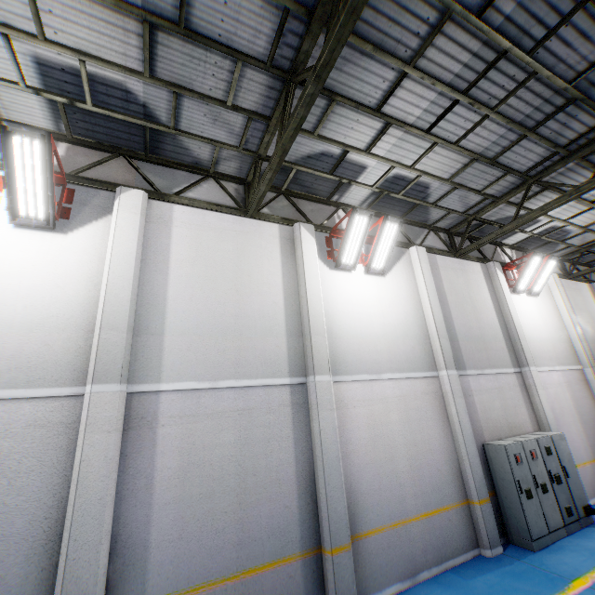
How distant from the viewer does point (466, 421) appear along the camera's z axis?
7.78 metres

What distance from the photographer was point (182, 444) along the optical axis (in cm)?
514

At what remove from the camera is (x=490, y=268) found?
1107 cm

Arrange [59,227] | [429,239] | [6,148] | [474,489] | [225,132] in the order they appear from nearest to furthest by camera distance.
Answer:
[6,148] → [59,227] → [225,132] → [474,489] → [429,239]

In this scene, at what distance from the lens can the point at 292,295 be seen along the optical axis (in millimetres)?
7129

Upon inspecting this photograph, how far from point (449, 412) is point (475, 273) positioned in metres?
5.40

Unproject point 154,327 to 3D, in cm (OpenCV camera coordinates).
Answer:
(-268, 57, 559)

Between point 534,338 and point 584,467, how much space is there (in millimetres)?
4194

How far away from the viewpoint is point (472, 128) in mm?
6742

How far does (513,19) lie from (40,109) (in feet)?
27.8

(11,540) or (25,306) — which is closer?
(11,540)

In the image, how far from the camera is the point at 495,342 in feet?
32.2

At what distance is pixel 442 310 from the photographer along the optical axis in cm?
926

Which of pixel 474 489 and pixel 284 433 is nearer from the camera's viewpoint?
pixel 284 433

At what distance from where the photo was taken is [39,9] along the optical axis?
427 cm

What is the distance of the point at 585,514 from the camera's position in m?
7.83

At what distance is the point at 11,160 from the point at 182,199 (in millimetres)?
2803

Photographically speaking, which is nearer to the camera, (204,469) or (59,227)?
(204,469)

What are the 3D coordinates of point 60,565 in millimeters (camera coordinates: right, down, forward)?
(-3133, 3552, 3939)

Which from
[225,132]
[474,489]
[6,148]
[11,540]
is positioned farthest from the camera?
[474,489]

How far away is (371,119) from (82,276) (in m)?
6.55

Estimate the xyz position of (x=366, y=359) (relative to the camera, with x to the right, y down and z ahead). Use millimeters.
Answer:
(1723, 1538, 7402)

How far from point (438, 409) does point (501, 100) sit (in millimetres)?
7246
